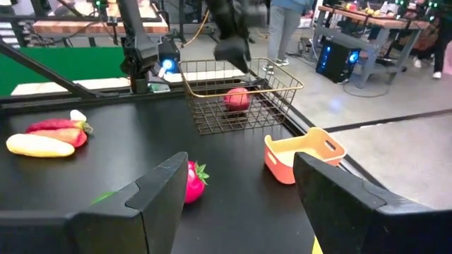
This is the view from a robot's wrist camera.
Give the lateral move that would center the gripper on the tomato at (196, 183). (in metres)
0.06 m to the left
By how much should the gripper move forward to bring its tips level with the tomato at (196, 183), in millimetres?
219 mm
